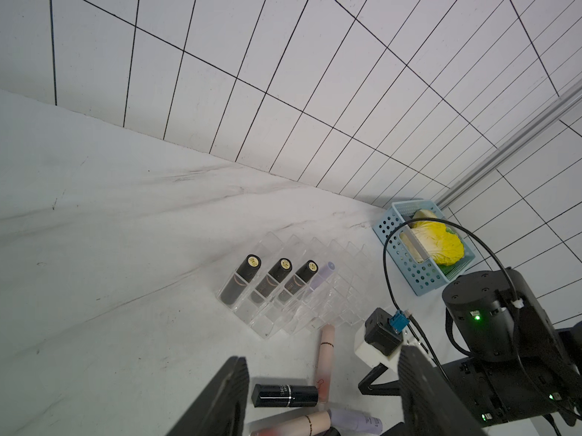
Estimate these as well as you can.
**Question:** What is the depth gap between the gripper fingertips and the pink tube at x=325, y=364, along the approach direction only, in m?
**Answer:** It's 0.151 m.

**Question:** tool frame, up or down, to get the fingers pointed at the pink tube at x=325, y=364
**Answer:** It's down.

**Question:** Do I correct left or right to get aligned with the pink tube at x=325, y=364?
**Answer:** The answer is right.

